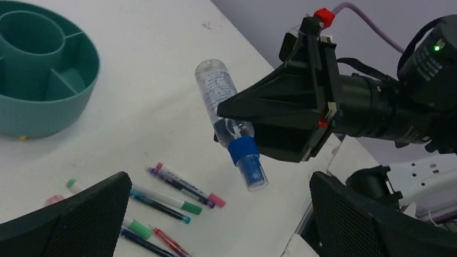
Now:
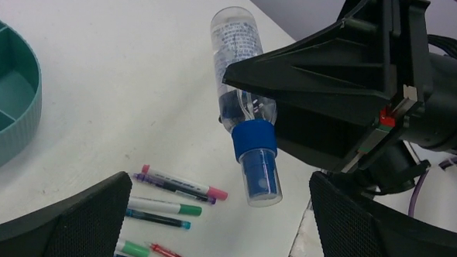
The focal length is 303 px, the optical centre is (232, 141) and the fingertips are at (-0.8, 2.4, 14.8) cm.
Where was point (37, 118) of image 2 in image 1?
[84, 106]
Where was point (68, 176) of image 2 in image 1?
[95, 158]
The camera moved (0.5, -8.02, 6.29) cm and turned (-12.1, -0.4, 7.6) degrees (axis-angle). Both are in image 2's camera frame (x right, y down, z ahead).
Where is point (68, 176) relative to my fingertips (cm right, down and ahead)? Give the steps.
Match in image 1: (95, 158)
Lens distortion: small
With the camera's turn undone = (95, 158) rotated by (12.1, 0.4, -7.6) degrees = (96, 112)
Parallax in y = 112 - 176 = -64 px
Pixels from centre = 112 - 141 = -29 px
Depth = (focal length × move down - pixels from centre × move ahead) / parallax = (303 × (-8.02) - (-29) × 6.29) / (-64) = (-2430.06 - (-182.41)) / (-64) = -2247.65 / (-64) = 35.1 cm
Right of the camera ≈ -19.2 cm
Down from the camera ≈ 4.1 cm
From the fingertips = (right, down, depth) - fingertips = (-19.2, 4.1, 35.1) - (-0.8, 2.4, 14.8) = (-18.4, 1.7, 20.3) cm
Between the fingers? no
